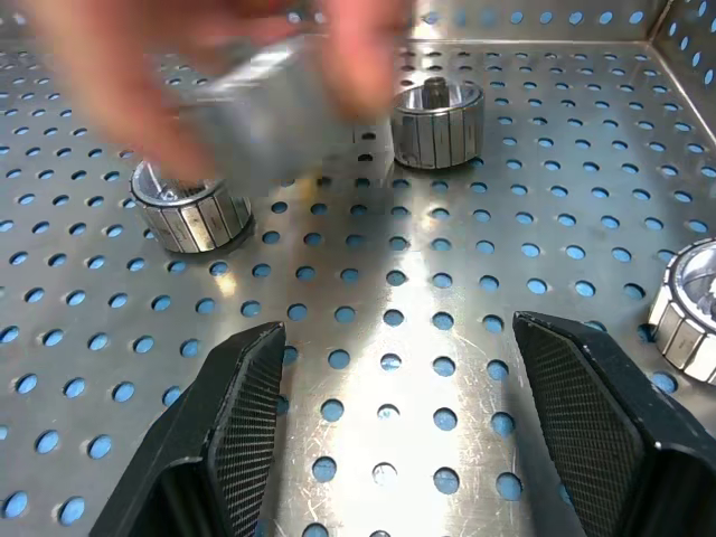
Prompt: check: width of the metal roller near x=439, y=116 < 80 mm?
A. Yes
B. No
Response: A. Yes

